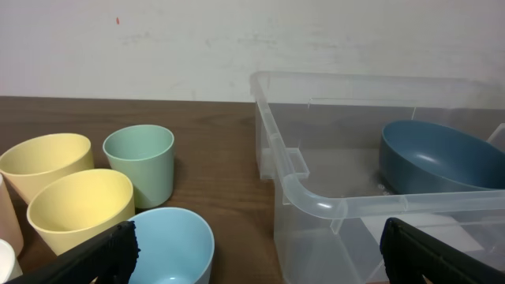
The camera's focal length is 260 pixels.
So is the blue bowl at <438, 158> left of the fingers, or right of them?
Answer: right
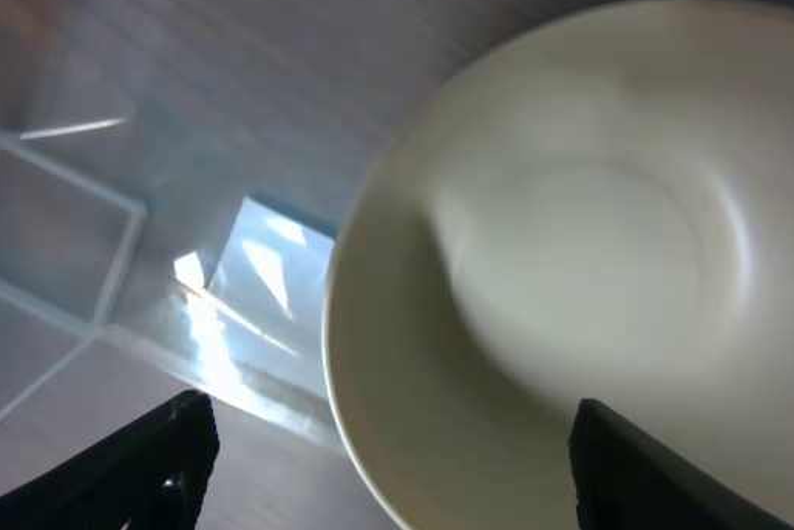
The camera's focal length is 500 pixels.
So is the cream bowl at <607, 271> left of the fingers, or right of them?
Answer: right
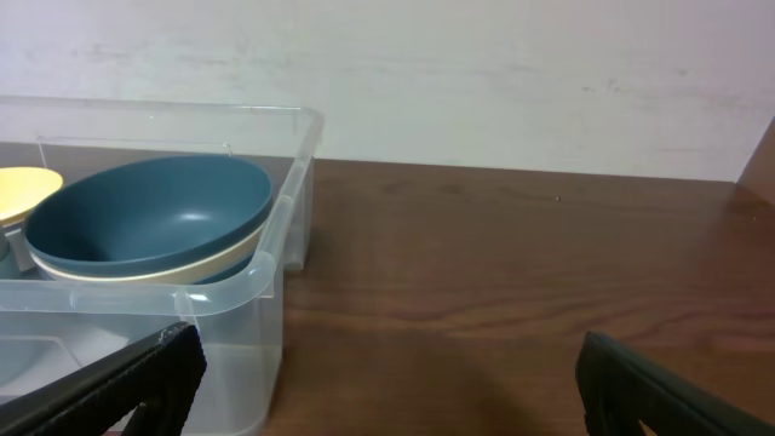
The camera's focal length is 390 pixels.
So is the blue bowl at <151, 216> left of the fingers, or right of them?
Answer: left
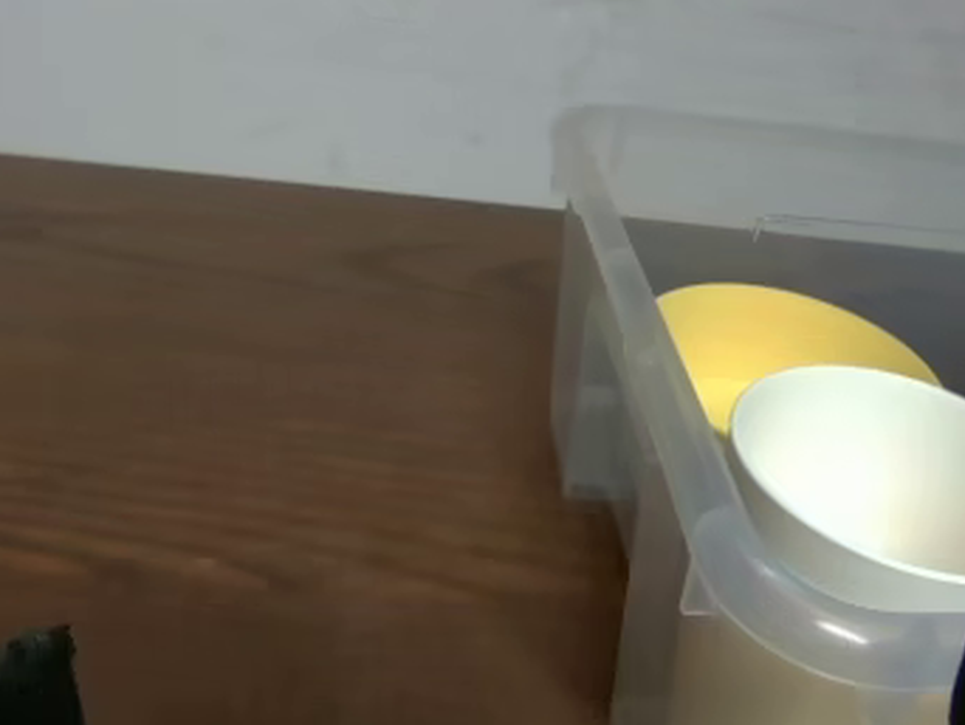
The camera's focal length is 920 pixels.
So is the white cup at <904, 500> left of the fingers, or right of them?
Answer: right
